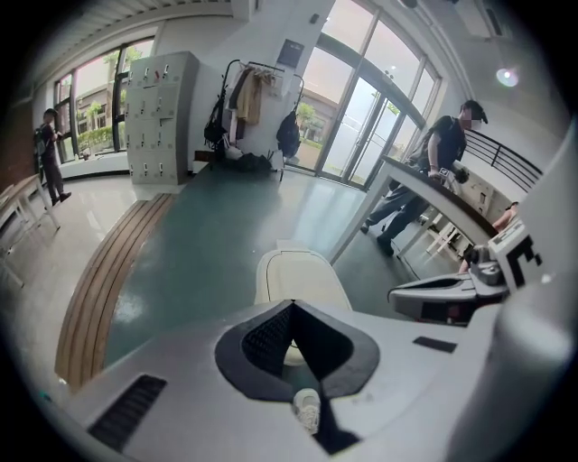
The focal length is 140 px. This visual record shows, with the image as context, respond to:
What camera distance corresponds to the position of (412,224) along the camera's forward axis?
2717 millimetres

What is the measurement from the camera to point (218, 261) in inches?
28.06

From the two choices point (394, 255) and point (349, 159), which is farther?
point (349, 159)

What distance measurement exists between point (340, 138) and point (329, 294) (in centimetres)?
309.0

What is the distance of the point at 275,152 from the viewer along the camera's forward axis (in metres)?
1.785

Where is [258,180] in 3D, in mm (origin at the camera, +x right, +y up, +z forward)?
(-441, 698, 1741)

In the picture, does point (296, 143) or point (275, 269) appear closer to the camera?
point (275, 269)

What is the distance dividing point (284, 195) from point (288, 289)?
4.743ft

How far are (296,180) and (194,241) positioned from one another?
6.064 ft

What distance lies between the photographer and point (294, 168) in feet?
8.605

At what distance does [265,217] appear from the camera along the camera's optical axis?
3.802 feet

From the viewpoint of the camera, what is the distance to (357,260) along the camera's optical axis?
1.091m

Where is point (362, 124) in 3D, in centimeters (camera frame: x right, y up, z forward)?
(150.1, 228.1, 223.6)

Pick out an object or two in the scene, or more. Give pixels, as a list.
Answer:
- counter (442, 193)

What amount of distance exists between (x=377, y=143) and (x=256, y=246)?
3.551m

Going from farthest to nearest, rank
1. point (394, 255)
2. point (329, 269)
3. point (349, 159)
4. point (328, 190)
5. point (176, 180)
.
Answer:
1. point (349, 159)
2. point (328, 190)
3. point (176, 180)
4. point (394, 255)
5. point (329, 269)

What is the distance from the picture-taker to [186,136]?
1.485 metres

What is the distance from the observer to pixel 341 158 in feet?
8.915
